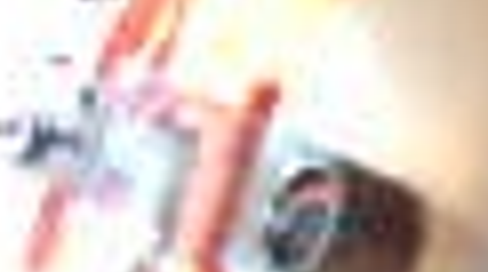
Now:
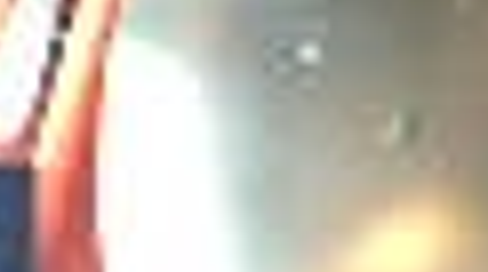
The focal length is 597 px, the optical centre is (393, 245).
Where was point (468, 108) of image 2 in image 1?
out of view
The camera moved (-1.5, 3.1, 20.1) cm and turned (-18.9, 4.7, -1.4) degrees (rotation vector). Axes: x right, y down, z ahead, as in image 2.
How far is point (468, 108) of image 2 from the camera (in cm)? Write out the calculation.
Match in image 1: out of view, so can't triangulate
Depth ≈ 22.4 cm
